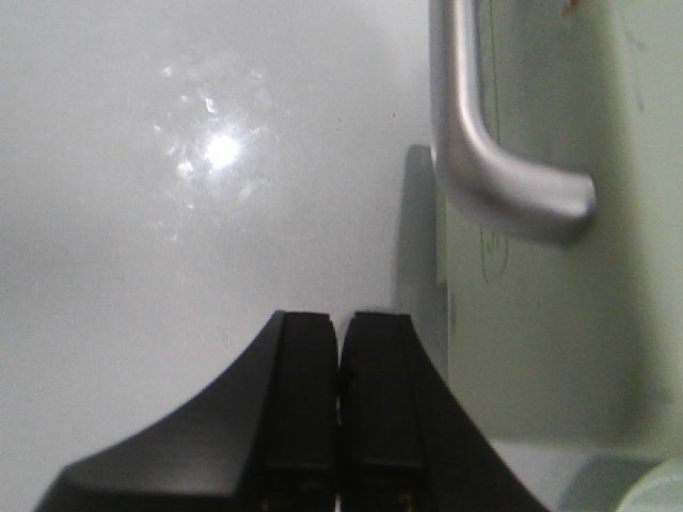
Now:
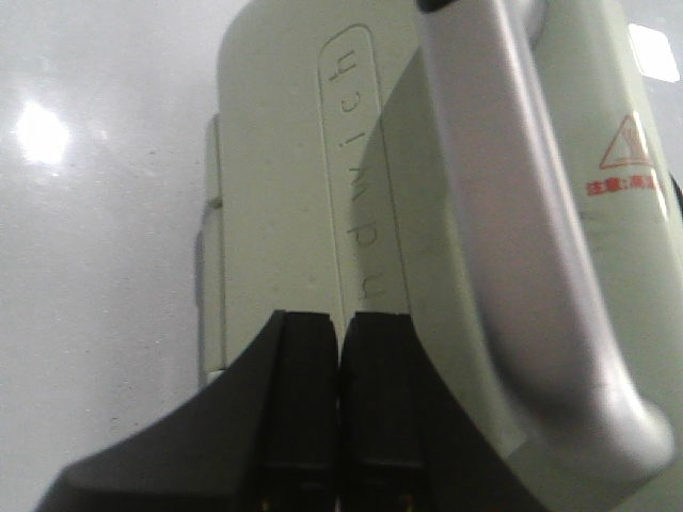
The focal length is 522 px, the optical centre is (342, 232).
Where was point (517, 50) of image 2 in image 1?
out of view
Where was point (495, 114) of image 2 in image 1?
out of view
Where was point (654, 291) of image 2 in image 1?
out of view
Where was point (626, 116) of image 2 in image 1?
out of view
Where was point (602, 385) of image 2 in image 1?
out of view
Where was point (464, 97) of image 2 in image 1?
out of view
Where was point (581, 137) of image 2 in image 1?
out of view
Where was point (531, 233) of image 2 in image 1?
out of view
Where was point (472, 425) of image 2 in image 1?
on the gripper
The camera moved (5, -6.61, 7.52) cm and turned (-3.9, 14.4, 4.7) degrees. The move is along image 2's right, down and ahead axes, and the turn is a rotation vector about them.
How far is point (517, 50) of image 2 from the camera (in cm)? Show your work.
Same point in image 1: out of view, so can't triangulate
Depth by eye ≈ 10.8 cm
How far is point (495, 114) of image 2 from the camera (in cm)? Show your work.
Same point in image 1: out of view, so can't triangulate
Depth by eye ≈ 10.6 cm
